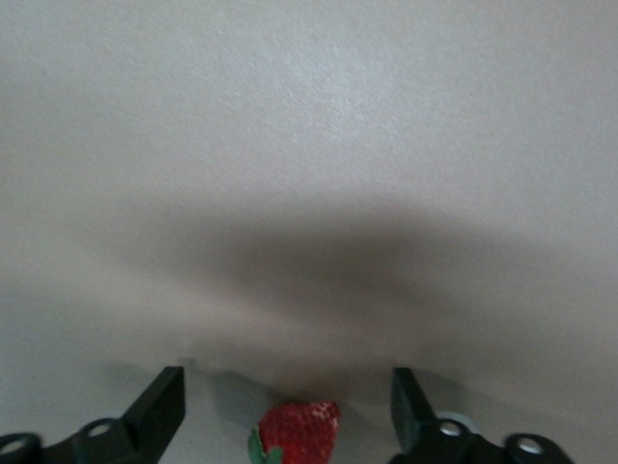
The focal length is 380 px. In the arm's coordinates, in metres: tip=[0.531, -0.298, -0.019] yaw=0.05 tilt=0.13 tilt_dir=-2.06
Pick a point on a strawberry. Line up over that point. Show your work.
Strawberry: pixel (296, 432)
Spot straight below the gripper: (288, 377)
Error right in the picture ≈ 0.007 m
Error up in the picture ≈ -0.003 m
Picture right, in the arm's axes = (cos(yaw), sin(yaw)) = (cos(0.05), sin(0.05)) = (0.999, 0.050)
Picture up, in the arm's axes = (-sin(yaw), cos(yaw)) = (-0.050, 0.999)
Move = error right × picture right + error up × picture up = 0.007 × (0.999, 0.050) + (-0.003) × (-0.050, 0.999) = (0.007, -0.003) m
Goal = tip + move = (0.531, -0.298) + (0.007, -0.003) = (0.538, -0.301) m
Distance to move = √(0.007² + (-0.003)²) = 0.008 m
Lined up before the move (within 0.02 m)? 0.008 < 0.02, so yes
